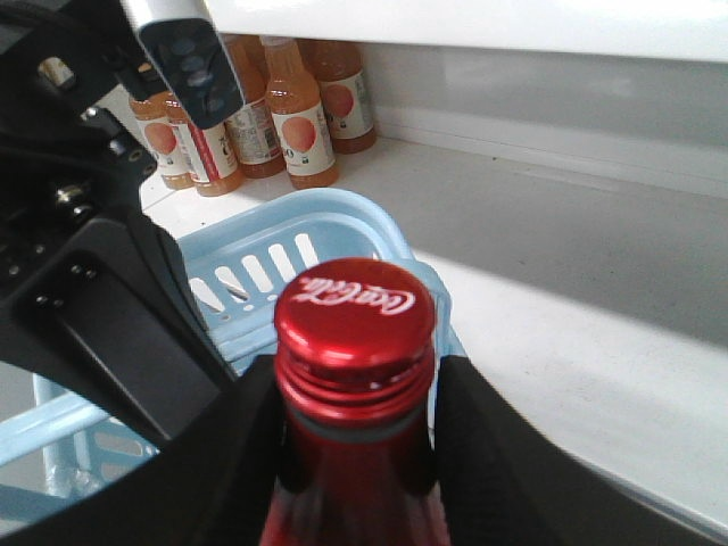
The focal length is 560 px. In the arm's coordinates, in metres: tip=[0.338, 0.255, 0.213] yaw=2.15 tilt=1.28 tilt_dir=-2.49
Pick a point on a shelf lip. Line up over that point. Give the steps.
Shelf lip: at (678, 31)
Going straight down, the gripper lands at: (366, 398)
Error right in the picture ≈ 0.108 m
Error up in the picture ≈ 0.114 m
Picture right, in the arm's axes = (cos(yaw), sin(yaw)) = (cos(2.15), sin(2.15)) = (-0.547, 0.837)
Picture up, in the arm's axes = (-sin(yaw), cos(yaw)) = (-0.837, -0.547)
Move = error right × picture right + error up × picture up = 0.108 × (-0.547, 0.837) + 0.114 × (-0.837, -0.547) = (-0.154, 0.028) m
New position = tip + move = (0.338, 0.255) + (-0.154, 0.028) = (0.184, 0.283) m
Length of the move = √((-0.154)² + 0.028²) = 0.157 m
Lined up before the move (within 0.02 m)? 0.157 ≥ 0.02, so no
